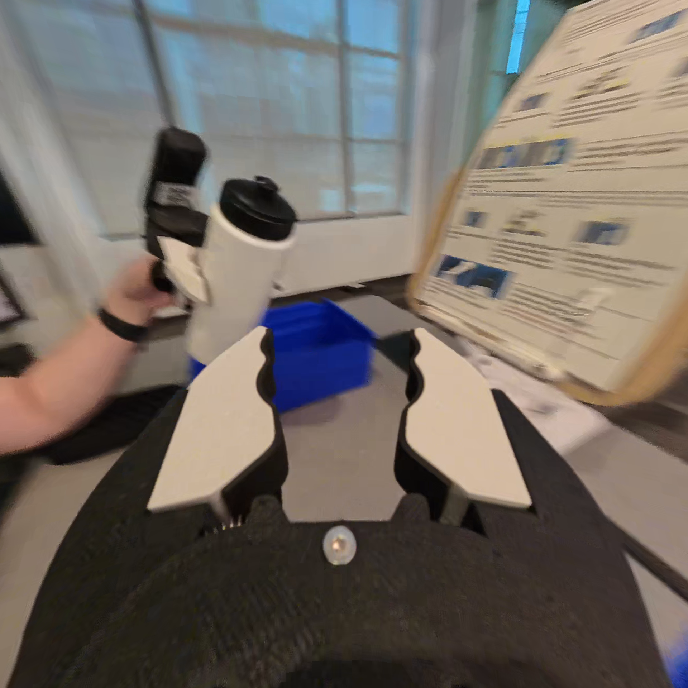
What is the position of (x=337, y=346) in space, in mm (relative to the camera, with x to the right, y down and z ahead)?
(-11, 4, 445)

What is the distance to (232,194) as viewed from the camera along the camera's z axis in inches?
9.09

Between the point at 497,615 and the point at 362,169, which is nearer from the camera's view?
the point at 497,615

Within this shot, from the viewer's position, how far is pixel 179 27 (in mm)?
2069

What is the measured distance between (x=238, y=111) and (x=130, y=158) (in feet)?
3.067

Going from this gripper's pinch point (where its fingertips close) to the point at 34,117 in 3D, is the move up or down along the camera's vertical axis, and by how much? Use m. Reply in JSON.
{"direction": "up", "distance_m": 1.482}

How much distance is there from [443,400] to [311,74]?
11.197ft

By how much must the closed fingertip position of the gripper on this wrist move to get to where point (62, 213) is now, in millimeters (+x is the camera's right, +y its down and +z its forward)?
(-2080, -957, 1989)

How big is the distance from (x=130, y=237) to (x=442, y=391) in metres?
3.045

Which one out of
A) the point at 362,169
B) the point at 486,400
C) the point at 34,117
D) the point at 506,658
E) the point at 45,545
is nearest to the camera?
the point at 506,658

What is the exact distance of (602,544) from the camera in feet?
0.177

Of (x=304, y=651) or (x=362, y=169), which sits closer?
(x=304, y=651)

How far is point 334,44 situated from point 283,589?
11.861 ft

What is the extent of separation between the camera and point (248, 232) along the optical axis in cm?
24.1

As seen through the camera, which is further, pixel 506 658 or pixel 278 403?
pixel 278 403

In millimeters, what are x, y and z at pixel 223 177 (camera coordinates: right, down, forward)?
(-1064, -1461, 2539)

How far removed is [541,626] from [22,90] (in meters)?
3.200

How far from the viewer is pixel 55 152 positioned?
6.572 ft

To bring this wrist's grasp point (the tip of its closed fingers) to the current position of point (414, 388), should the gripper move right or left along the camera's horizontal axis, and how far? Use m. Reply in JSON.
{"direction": "right", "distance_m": 0.026}

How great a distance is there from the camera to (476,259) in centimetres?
40.0

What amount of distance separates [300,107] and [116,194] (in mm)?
1715

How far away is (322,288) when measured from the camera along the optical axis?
10.803 feet

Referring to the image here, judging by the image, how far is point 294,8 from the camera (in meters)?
2.302

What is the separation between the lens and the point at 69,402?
0.388 metres

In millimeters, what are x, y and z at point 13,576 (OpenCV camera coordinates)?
(-323, 227, 282)

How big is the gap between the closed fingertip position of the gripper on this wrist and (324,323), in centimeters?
51.0

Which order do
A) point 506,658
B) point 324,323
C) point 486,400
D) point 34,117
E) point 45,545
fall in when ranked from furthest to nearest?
point 34,117 > point 324,323 > point 45,545 > point 486,400 > point 506,658
